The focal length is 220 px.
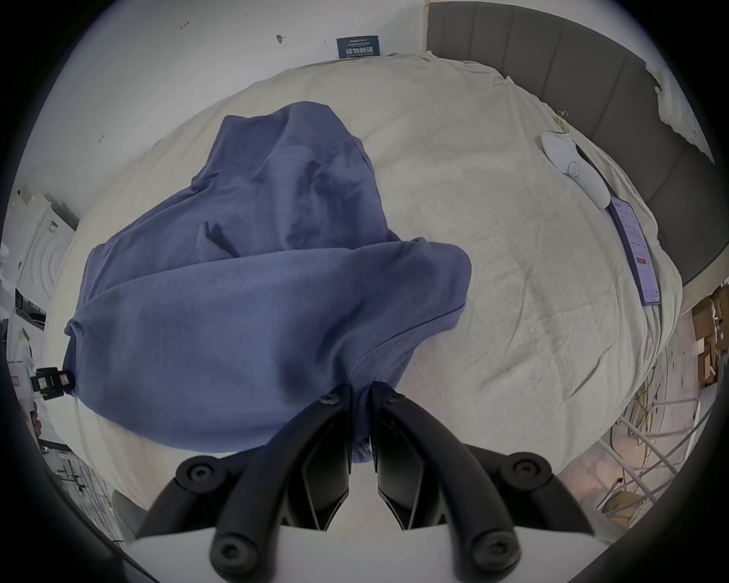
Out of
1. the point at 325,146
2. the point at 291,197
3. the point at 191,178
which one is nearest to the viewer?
the point at 291,197

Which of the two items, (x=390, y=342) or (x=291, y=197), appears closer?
(x=390, y=342)

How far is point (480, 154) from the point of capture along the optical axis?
0.183m

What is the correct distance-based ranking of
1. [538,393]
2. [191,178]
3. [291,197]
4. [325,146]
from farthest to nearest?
[191,178], [325,146], [291,197], [538,393]

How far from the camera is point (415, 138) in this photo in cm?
19.5

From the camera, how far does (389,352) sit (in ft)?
0.388

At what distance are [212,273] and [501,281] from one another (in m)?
0.213

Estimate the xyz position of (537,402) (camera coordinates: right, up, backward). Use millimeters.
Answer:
(121, -77, -106)

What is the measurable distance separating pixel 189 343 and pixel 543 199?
1.171 feet

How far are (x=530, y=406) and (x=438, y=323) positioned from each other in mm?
93

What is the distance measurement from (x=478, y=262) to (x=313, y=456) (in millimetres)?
154

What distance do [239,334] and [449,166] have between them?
232mm

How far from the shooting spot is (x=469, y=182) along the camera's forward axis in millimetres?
171

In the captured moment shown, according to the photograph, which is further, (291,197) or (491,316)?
(291,197)

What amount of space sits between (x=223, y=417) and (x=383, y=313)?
14.0 cm

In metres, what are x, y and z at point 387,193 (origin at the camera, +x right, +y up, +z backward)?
(0.019, 0.083, -0.170)

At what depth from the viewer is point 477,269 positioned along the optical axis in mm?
143

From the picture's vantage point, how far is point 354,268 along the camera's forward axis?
0.428ft

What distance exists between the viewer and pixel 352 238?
0.494 feet

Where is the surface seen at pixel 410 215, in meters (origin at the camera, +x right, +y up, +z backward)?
(0.036, 0.061, -0.162)

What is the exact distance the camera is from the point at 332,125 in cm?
19.3

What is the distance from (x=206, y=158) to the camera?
235 mm

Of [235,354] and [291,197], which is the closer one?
[235,354]
